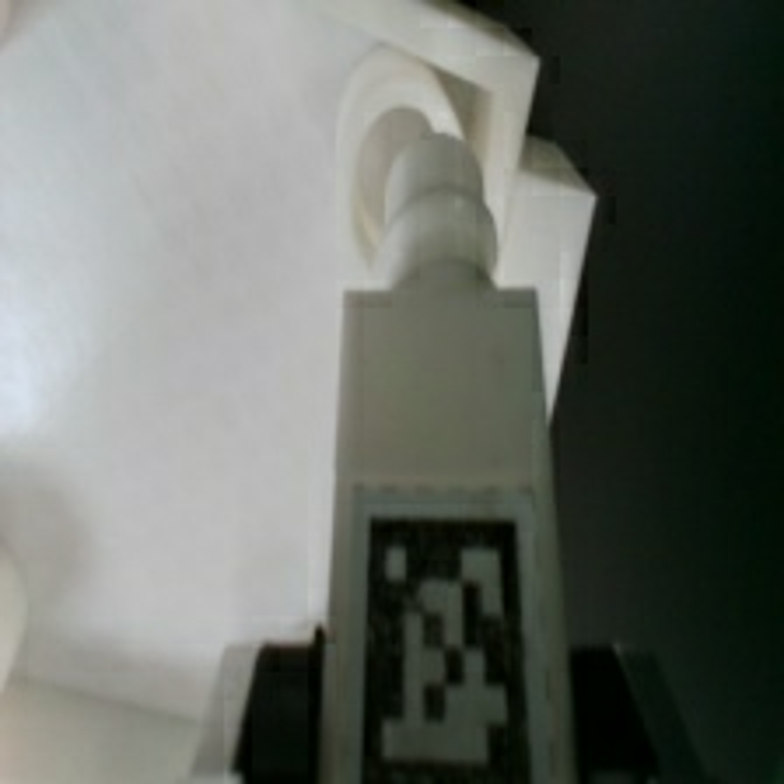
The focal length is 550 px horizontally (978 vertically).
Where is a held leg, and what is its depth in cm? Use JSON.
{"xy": [442, 456], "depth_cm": 7.5}
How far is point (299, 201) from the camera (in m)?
0.157
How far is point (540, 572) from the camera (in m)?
0.070
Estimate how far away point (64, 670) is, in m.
0.191
